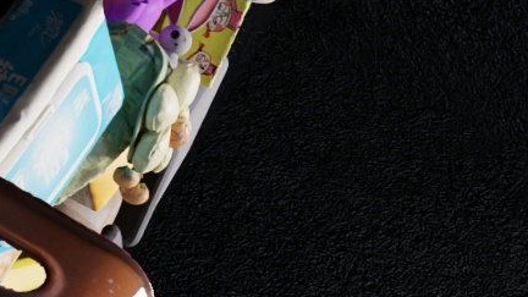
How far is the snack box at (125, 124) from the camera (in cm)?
105.7
